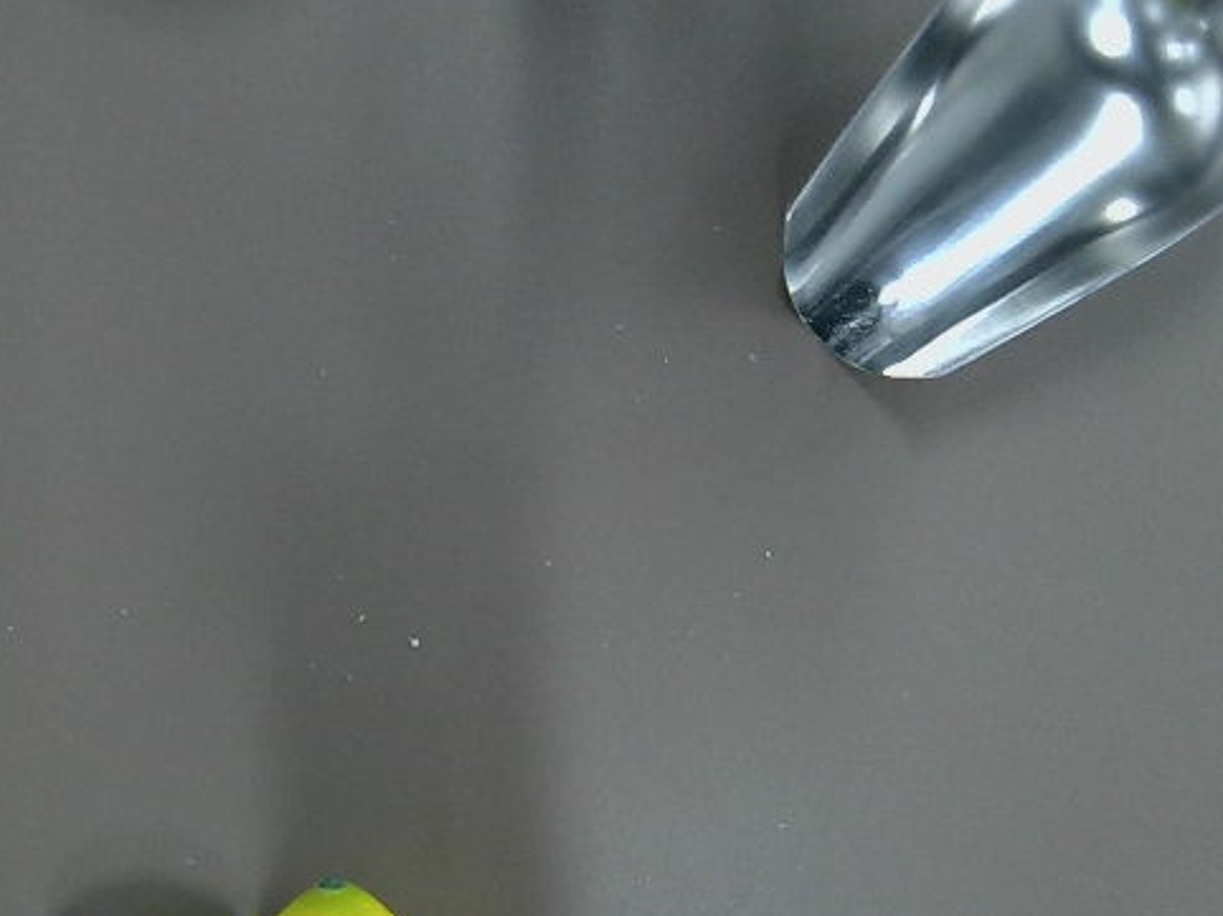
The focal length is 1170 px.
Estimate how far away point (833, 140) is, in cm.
37.5
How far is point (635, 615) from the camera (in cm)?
38.3
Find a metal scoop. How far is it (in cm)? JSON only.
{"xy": [1044, 143], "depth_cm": 34.2}
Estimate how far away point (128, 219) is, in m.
0.400
